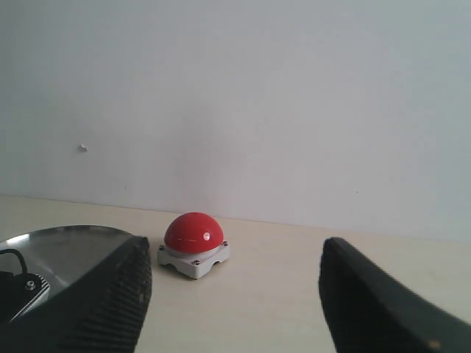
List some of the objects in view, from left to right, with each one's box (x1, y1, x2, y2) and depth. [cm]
- gray metal bowl: [0, 225, 132, 299]; 57.3 cm
- red dome push button: [157, 213, 230, 279]; 52.1 cm

